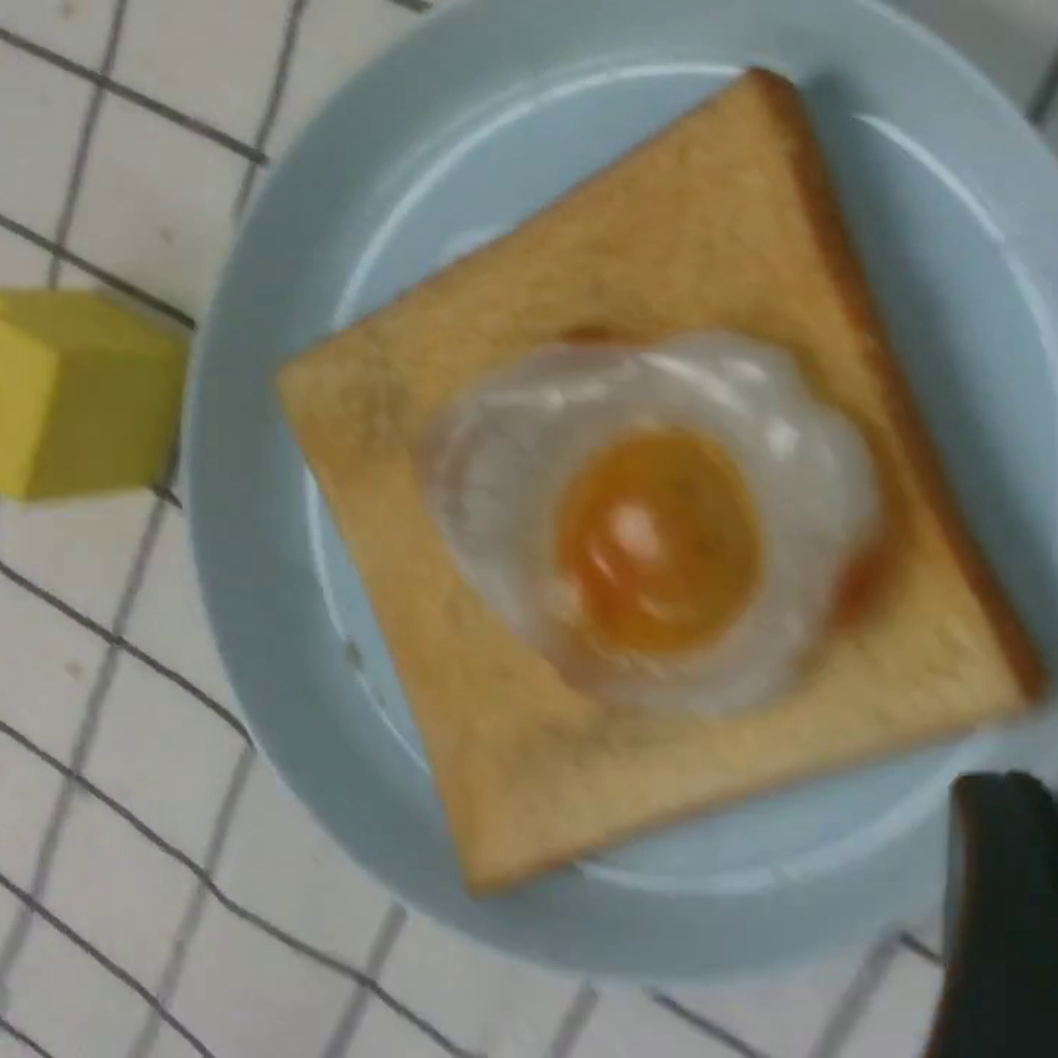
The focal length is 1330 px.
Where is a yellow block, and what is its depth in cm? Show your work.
Location: (52, 387)
Endpoints: (36, 498), (67, 292)
Size in the image = √((67 − 36)² + (498 − 292)²) = 208 px
Actual size ≈ 4.4 cm
Depth = focal length × actual size / size in the image = 1330 × 4.4 / 208 = 28.1 cm
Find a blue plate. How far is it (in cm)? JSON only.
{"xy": [522, 85], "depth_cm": 23.2}
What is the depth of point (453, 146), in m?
0.24
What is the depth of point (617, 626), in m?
0.23
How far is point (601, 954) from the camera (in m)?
0.26
